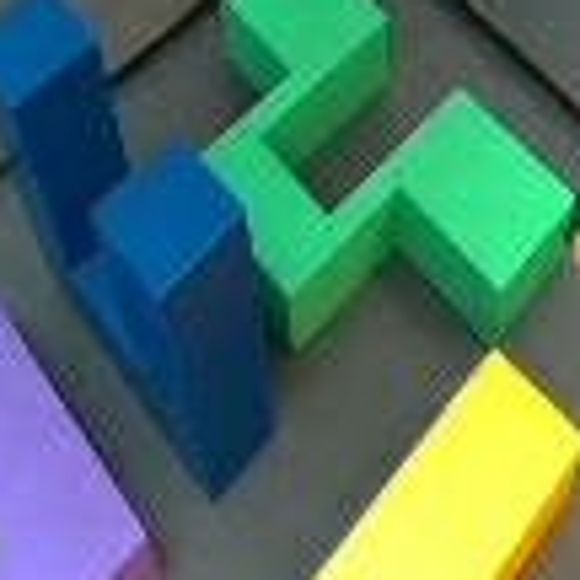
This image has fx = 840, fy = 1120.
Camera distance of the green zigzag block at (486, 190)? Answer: 30.9 cm
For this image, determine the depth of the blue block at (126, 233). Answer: 22.4 cm
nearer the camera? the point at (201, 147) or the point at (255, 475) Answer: the point at (255, 475)
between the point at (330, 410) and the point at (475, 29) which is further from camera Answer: the point at (475, 29)
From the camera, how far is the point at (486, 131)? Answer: 32.0 cm
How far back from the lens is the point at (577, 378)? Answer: 30.8 cm
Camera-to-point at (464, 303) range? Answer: 31.4 cm
